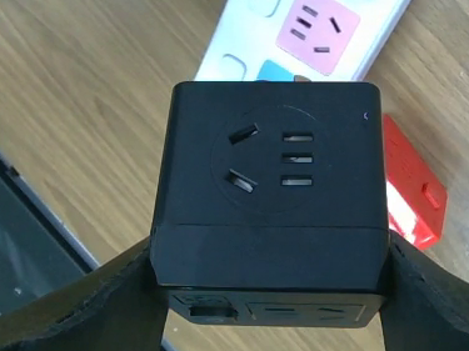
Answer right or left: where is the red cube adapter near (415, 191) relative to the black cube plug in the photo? right
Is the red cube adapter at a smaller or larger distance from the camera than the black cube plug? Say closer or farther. farther
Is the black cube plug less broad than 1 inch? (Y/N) N
